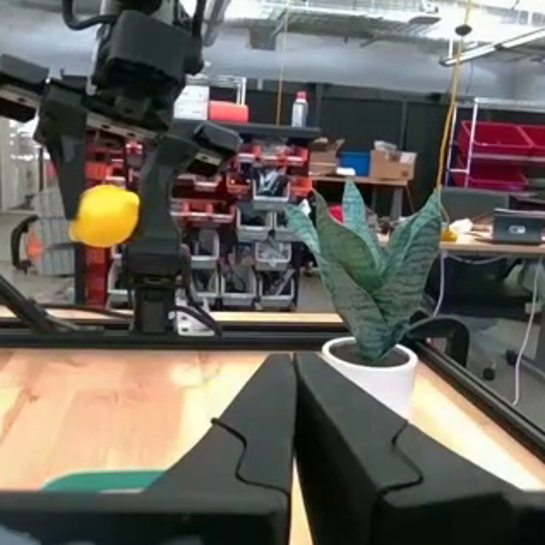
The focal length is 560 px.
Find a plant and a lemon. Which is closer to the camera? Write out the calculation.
Plant: at (376, 276), depth: about 49.5 cm
Lemon: at (105, 223), depth: about 38.2 cm
Depths: 38.2 < 49.5
Answer: lemon
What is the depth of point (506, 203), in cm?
304.8
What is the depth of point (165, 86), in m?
0.396
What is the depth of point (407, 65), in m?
4.924
